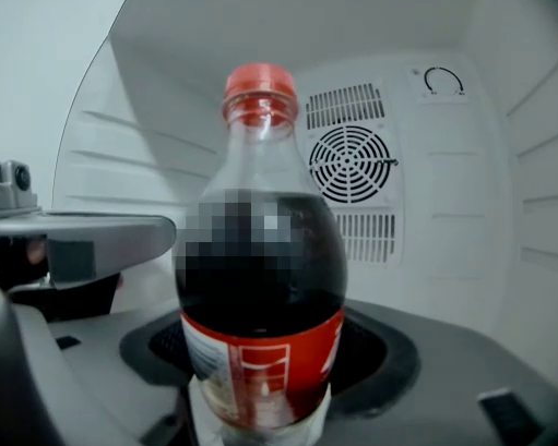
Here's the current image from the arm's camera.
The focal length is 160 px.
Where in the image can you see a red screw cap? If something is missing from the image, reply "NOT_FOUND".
(260, 86)

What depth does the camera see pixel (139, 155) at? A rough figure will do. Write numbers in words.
One hundred twenty-six millimetres.

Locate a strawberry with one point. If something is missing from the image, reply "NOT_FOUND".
NOT_FOUND

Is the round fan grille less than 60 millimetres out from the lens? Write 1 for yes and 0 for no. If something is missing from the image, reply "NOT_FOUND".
0

